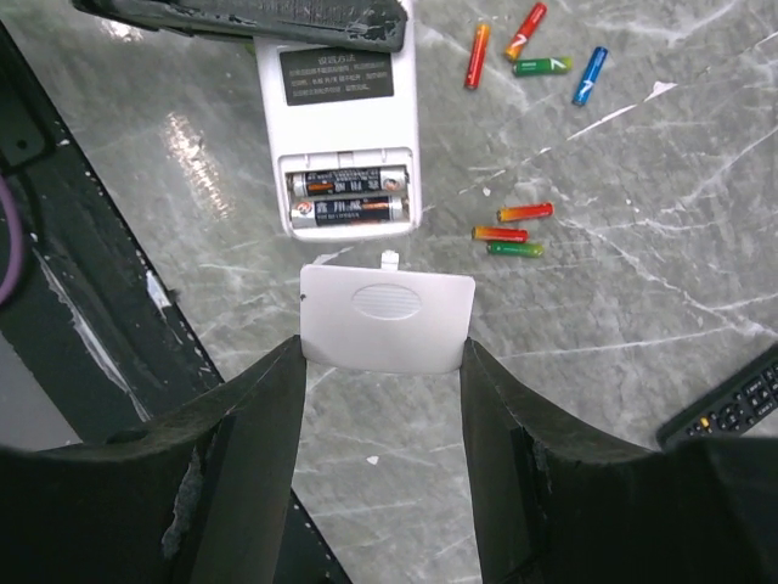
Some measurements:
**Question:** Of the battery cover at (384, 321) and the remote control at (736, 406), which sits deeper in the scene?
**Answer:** Checking the battery cover at (384, 321) against the remote control at (736, 406), the farther from the camera turns out to be the remote control.

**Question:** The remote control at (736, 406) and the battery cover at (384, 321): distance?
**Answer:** Between the remote control at (736, 406) and the battery cover at (384, 321), the distance is 0.427 metres.

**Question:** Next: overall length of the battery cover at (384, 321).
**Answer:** Measured end to end, the battery cover at (384, 321) is approximately 0.048 metres.

